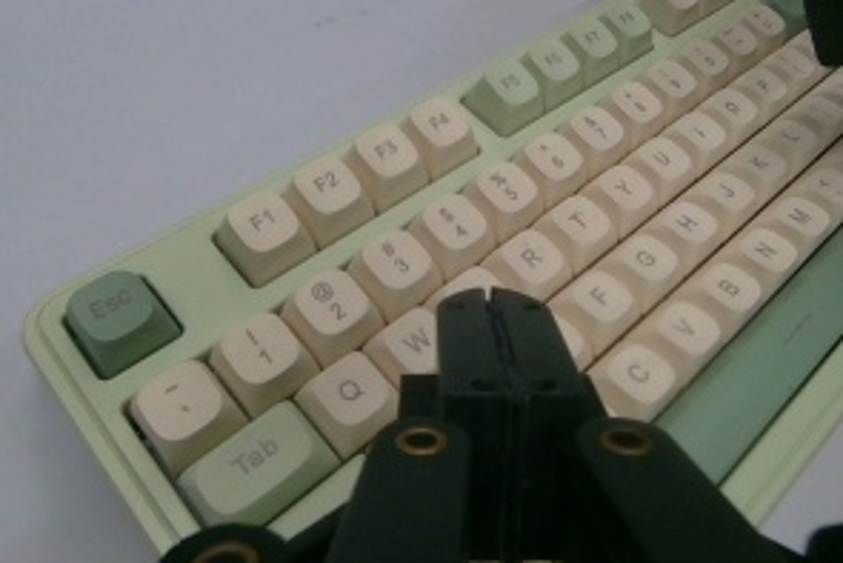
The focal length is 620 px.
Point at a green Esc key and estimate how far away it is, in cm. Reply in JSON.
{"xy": [121, 324], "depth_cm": 13.0}
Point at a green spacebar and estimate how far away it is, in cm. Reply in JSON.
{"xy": [718, 412], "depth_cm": 13.8}
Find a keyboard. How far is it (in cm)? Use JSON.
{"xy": [732, 198], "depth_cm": 17.3}
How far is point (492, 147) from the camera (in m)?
0.181
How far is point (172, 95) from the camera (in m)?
0.227
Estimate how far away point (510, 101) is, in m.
0.179
